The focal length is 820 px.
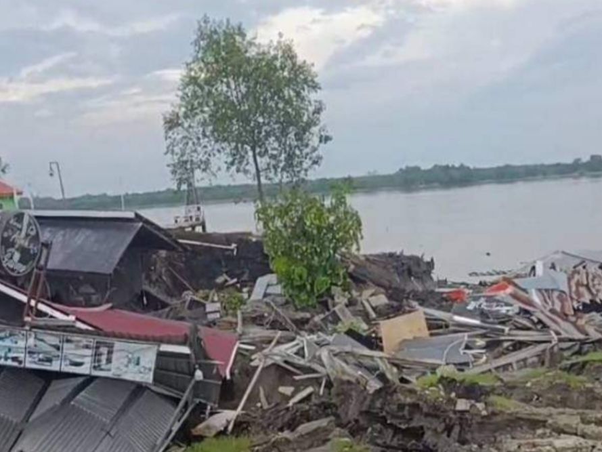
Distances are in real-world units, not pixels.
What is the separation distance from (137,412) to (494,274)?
2547 cm

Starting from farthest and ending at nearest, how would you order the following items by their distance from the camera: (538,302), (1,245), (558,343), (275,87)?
1. (275,87)
2. (538,302)
3. (558,343)
4. (1,245)

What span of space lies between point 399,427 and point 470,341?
541cm

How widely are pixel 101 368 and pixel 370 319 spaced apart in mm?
7502

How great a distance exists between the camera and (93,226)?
12.8m

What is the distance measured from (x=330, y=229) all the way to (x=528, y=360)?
5.40m

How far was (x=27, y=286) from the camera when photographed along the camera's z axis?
443 inches

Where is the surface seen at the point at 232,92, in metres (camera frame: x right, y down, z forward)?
(-2.75, -5.36, 33.08)

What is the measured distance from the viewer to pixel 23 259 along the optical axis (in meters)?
10.9

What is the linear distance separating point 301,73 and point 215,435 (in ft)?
83.9

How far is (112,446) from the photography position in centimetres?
853

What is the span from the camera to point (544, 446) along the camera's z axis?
27.3 ft

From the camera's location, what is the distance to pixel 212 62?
3314 cm

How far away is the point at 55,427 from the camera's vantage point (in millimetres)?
8819

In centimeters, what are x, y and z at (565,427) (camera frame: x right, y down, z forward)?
(289, 220, 898)

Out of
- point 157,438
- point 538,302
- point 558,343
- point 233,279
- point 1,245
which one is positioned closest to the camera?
point 157,438

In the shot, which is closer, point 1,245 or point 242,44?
point 1,245

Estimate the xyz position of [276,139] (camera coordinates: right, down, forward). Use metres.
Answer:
(-1.00, -3.57, 33.88)

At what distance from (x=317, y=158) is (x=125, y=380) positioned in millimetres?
26437

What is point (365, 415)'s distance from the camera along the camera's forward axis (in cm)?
891

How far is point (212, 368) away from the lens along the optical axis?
9.39 metres

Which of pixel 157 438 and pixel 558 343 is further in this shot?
pixel 558 343

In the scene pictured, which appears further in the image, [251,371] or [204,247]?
[204,247]
